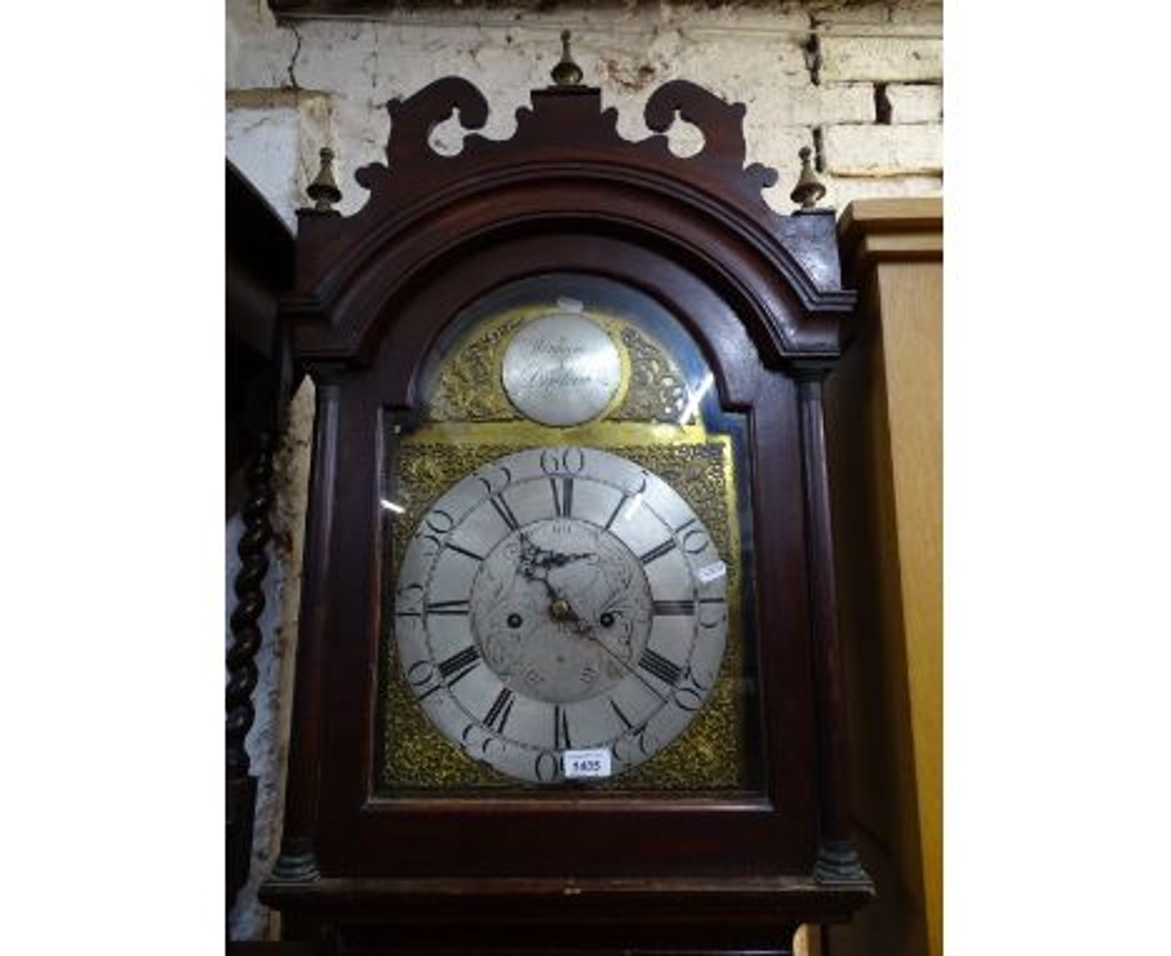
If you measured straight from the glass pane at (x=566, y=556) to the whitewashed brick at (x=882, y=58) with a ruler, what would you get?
Somewhere around 80.4 cm.
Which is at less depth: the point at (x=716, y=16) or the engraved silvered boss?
That's the engraved silvered boss.
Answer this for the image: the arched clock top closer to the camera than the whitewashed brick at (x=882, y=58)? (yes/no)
yes
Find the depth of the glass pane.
It's roughly 98.2 cm from the lens.
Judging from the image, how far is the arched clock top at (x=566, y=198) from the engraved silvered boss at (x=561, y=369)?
About 14.2 cm, straight-line.
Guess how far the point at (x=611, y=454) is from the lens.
Roughly 100.1 cm from the viewpoint.
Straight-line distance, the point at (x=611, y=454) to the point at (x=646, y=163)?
Best guess: 24.7 cm.
